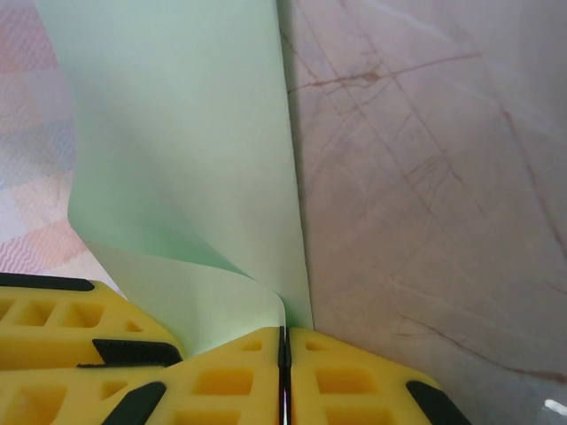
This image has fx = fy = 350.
axial distance tip to the part-folded mint-green paper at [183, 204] ... 1.9 cm
pre-approach end effector alignment for the part-folded mint-green paper ... 2.8 cm left, 3.3 cm up
